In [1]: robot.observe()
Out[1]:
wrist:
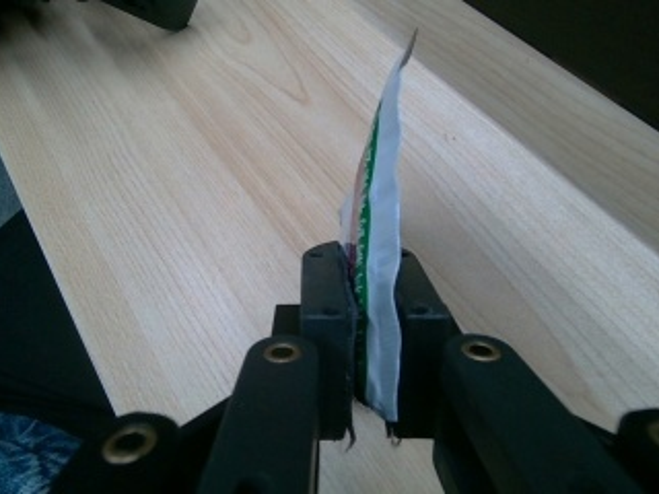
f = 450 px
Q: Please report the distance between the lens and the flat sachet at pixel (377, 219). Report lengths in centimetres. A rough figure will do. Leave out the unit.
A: 8
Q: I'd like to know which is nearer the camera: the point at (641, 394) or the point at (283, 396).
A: point at (283, 396)
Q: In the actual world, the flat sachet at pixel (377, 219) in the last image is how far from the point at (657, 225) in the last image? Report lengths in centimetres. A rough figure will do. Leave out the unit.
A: 11
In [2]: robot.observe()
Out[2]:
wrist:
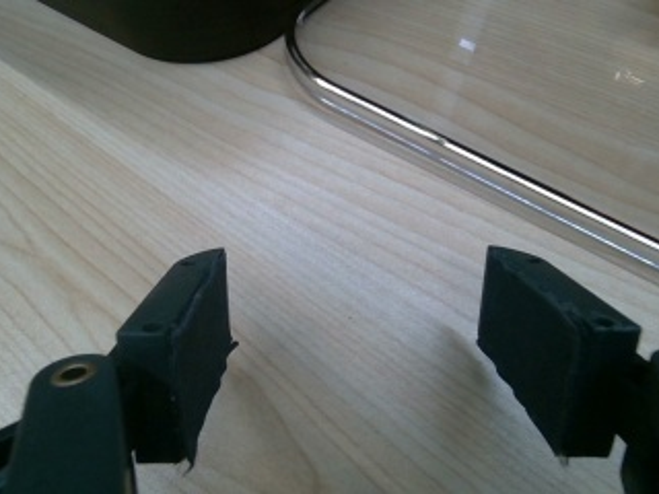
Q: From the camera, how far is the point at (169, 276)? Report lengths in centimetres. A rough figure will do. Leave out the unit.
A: 8
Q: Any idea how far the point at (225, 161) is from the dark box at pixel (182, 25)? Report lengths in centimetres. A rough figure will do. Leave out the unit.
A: 5
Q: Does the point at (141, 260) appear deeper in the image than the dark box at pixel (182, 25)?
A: no
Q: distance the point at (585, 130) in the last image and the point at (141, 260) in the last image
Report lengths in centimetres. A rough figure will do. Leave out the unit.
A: 15
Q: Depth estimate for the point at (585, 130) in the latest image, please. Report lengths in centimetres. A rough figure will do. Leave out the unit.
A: 15
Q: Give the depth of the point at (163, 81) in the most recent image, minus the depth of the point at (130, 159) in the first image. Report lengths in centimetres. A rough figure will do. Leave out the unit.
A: -3
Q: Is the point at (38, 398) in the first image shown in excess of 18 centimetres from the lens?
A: yes
